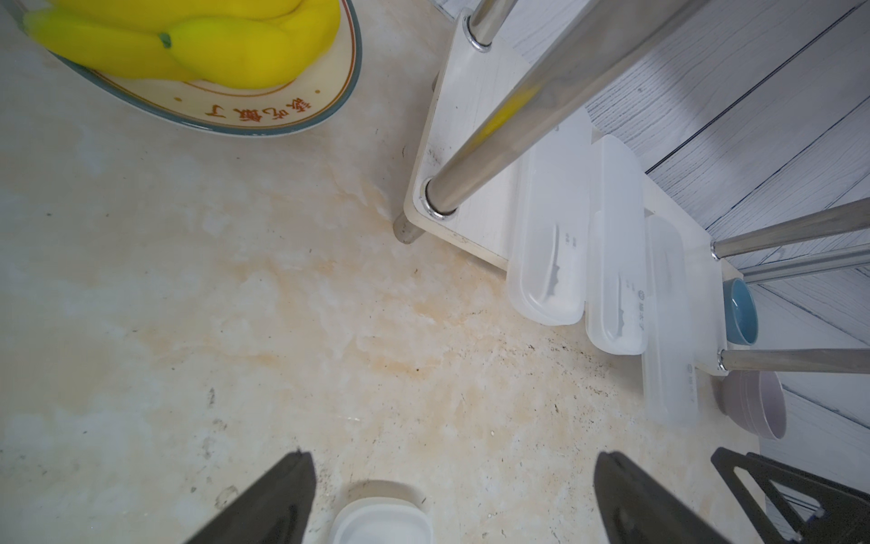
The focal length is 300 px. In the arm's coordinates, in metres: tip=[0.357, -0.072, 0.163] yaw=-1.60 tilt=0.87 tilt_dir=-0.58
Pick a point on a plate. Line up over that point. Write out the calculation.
Plate: at (279, 110)
Going straight down, the gripper lands at: (335, 408)
Offset right in the image ≈ -0.060 m
Offset up in the image ≈ 0.195 m
Image right, in the arm's axes = (cos(yaw), sin(yaw)) = (cos(-1.60), sin(-1.60)) = (-0.029, -1.000)
Image up, in the arm's axes = (-sin(yaw), cos(yaw)) = (1.000, -0.029)
Move = offset right × image right + offset up × image up = -0.060 × (-0.029, -1.000) + 0.195 × (1.000, -0.029) = (0.197, 0.054) m
Target = tip + move = (0.357, -0.072) + (0.197, 0.054) = (0.554, -0.018) m
Length of the move = √(0.197² + 0.054²) = 0.204 m
Lined up already (within 0.02 m)? 0.204 ≥ 0.02, so no
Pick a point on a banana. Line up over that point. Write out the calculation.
Banana: at (128, 53)
Going straight down, the gripper lands at: (335, 408)
Offset right in the image ≈ -0.127 m
Offset up in the image ≈ 0.172 m
Image right, in the arm's axes = (cos(yaw), sin(yaw)) = (cos(-1.60), sin(-1.60)) = (-0.029, -1.000)
Image up, in the arm's axes = (-sin(yaw), cos(yaw)) = (1.000, -0.029)
Move = offset right × image right + offset up × image up = -0.127 × (-0.029, -1.000) + 0.172 × (1.000, -0.029) = (0.176, 0.122) m
Target = tip + move = (0.357, -0.072) + (0.176, 0.122) = (0.533, 0.050) m
Length of the move = √(0.176² + 0.122²) = 0.214 m
Lined up already (within 0.02 m)? 0.214 ≥ 0.02, so no
